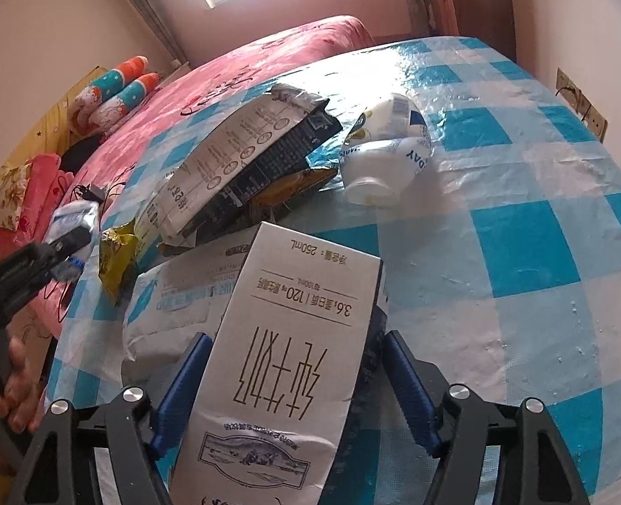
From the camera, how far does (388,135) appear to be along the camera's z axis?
170 millimetres

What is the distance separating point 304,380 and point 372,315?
34mm

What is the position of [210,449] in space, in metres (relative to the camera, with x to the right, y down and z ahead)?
(-0.033, 0.065, 0.072)

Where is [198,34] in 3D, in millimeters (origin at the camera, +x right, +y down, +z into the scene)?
(-1060, -2157, 1993)

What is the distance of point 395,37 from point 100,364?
8.638ft

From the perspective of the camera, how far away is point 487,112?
0.184m

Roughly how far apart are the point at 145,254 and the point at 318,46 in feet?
3.005

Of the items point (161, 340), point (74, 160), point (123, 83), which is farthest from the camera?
point (123, 83)

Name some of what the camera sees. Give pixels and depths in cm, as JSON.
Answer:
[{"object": "white plastic bottle", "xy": [385, 149], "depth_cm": 15.7}, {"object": "torn white-and-black paper bag", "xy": [234, 162], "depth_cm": 17.0}, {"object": "white rectangular milk carton", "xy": [294, 364], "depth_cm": 8.9}]

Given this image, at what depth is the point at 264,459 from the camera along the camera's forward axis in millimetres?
72

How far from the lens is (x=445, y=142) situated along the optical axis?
0.181 m

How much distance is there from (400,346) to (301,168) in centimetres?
14.0

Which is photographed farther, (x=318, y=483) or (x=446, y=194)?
(x=446, y=194)

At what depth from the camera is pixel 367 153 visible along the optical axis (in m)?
0.161

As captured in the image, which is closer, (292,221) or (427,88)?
(292,221)

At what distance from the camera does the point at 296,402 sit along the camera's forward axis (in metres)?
0.083

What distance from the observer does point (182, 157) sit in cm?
33.7

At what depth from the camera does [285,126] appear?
165 mm
